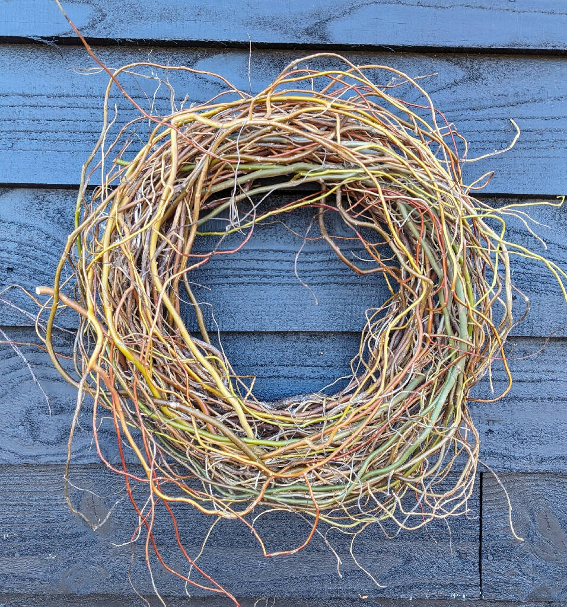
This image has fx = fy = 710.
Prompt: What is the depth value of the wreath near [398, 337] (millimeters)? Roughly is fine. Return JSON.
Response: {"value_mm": 783}

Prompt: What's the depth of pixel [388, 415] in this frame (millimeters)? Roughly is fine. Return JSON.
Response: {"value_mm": 723}

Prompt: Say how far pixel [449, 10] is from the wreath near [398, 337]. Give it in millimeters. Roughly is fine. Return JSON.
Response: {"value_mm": 374}

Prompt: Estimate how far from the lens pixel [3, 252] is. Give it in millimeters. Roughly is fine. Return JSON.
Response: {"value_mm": 816}

